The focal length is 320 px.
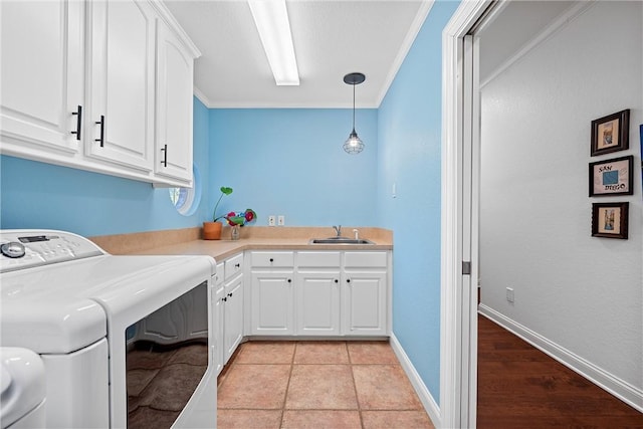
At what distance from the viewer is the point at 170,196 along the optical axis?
8.52 feet

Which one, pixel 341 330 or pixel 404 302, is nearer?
pixel 404 302

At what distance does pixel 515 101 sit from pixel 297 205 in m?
2.30

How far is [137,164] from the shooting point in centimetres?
159

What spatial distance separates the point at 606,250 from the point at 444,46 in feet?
5.46

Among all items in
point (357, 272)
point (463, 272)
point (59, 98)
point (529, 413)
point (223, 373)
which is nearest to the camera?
point (59, 98)

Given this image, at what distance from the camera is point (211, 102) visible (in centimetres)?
339

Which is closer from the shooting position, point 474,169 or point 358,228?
point 474,169

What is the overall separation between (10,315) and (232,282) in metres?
1.88

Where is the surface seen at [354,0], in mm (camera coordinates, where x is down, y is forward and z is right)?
(-1223, 1806, 187)

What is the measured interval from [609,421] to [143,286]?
93.4 inches

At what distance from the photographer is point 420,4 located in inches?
72.0

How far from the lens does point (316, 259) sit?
2.80 m

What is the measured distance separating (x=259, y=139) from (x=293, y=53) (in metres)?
1.26

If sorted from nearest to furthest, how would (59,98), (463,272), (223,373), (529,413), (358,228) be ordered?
1. (59,98)
2. (463,272)
3. (529,413)
4. (223,373)
5. (358,228)

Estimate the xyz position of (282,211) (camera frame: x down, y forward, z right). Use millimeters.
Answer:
(-33, 3443, -421)

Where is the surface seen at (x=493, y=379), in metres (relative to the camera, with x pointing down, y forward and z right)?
(1.10, 2.11, 1.15)

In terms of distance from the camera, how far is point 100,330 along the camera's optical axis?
0.62 meters

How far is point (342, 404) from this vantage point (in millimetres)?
1905

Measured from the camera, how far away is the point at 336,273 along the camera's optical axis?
2.80 metres

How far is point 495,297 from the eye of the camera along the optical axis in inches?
123

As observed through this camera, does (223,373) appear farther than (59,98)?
Yes

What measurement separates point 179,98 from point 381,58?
4.97ft
